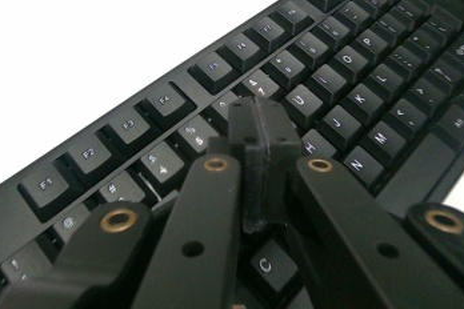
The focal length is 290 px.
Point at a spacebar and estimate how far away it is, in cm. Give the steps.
Pixel: (406, 192)
Opposite edges: (403, 166), (431, 189)
Size in the image = √((431 − 403)² + (189 − 166)²) = 36 px
Physical size ≈ 1.5 cm
Depth = focal length × physical size ÷ size in the image = 290 × 1.5 ÷ 36 = 12.1 cm
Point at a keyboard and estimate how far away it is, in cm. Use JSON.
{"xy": [382, 63], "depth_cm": 15.0}
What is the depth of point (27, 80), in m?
0.153
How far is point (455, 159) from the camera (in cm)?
13.3
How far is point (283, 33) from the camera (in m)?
0.152
